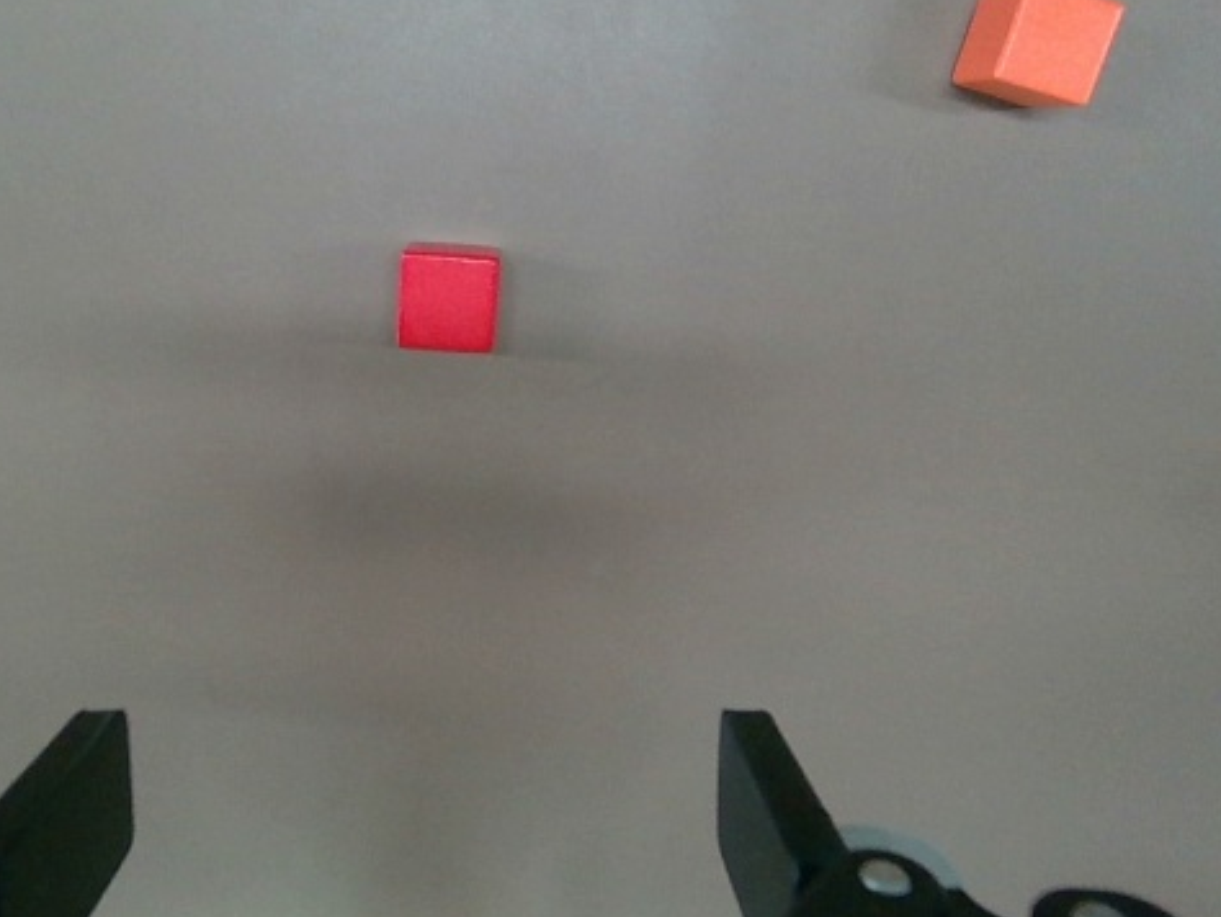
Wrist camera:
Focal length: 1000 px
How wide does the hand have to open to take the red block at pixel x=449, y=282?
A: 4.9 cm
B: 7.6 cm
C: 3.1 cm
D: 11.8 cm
A

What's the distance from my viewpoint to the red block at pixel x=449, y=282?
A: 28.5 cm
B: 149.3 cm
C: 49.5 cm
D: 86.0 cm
C

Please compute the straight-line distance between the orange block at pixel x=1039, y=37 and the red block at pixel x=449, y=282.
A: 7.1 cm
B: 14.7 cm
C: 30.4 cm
C

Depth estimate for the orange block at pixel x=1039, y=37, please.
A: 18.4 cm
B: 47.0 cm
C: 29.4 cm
B

